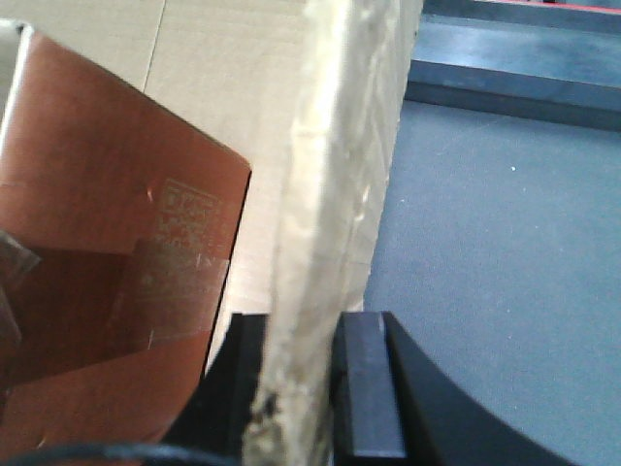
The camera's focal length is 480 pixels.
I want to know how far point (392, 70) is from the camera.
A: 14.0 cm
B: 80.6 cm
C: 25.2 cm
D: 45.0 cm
A
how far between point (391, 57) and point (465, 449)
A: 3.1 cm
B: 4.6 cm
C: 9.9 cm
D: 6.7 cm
C
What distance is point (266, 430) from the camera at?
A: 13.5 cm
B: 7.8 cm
B
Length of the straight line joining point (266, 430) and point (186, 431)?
1.3 cm
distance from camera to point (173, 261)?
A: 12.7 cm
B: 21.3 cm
B
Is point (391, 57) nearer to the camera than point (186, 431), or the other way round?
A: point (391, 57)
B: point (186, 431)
B
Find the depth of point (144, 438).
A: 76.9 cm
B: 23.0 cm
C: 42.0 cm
B
